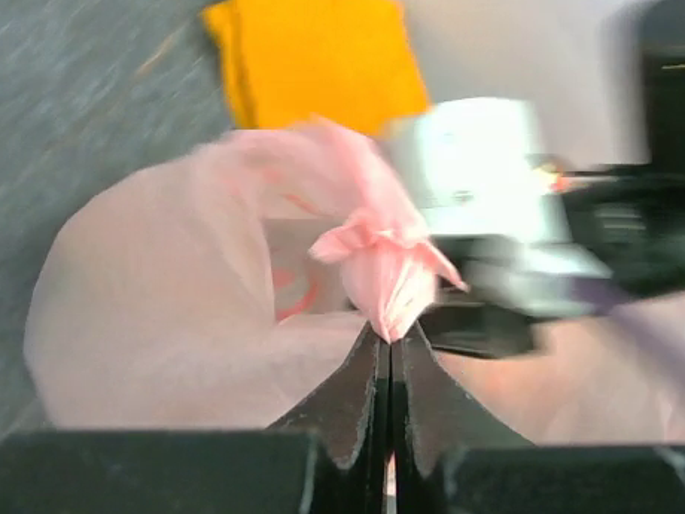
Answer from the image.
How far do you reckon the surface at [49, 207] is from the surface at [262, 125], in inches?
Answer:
approx 7.5 inches
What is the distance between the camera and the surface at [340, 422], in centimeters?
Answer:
Its depth is about 8.4 centimeters.
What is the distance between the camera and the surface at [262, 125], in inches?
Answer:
Somewhere near 21.4 inches.
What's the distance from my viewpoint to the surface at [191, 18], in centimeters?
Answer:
Roughly 56.0 centimeters from the viewpoint.
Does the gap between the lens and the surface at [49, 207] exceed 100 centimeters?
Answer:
no
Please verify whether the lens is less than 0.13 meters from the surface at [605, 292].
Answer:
no
